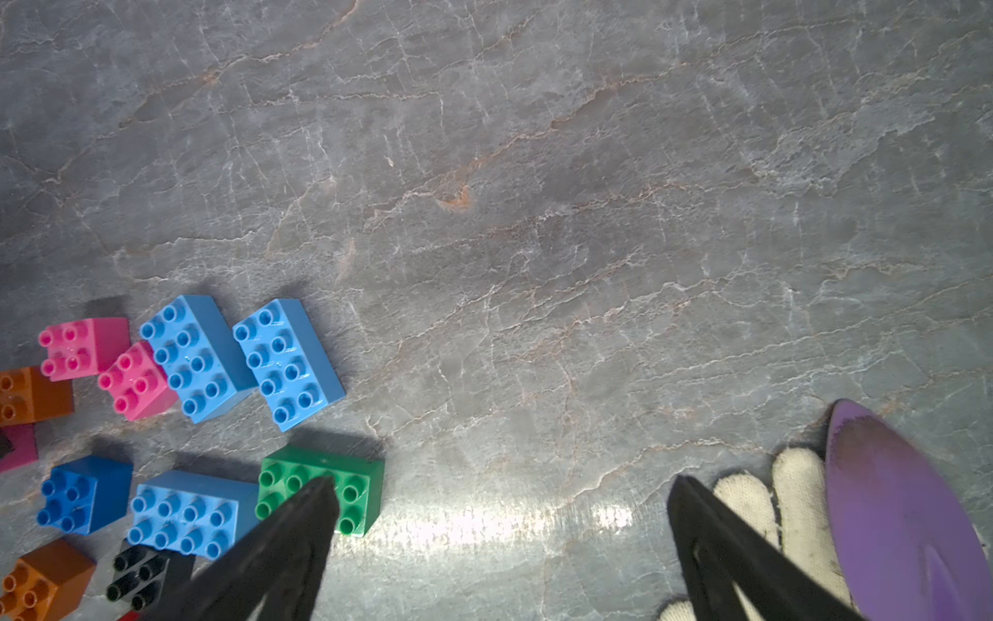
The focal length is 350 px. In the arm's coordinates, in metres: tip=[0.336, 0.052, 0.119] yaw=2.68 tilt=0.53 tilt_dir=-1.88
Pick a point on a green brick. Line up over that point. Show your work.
Green brick: at (355, 499)
Spot straight below the gripper: (517, 407)
Gap right in the picture ≈ -0.085 m
Gap up in the picture ≈ -0.043 m
Picture right, in the arm's axes = (cos(yaw), sin(yaw)) = (cos(2.68), sin(2.68)) = (-0.895, 0.445)
Picture up, in the arm's axes = (-sin(yaw), cos(yaw)) = (-0.445, -0.895)
Move = gap right × picture right + gap up × picture up = -0.085 × (-0.895, 0.445) + (-0.043) × (-0.445, -0.895) = (0.095, 0.001) m
Goal = tip + move = (0.336, 0.052) + (0.095, 0.001) = (0.431, 0.053) m
Length of the move = √(0.095² + 0.001²) = 0.095 m
Lined up before the move (within 0.02 m)? 0.095 ≥ 0.02, so no
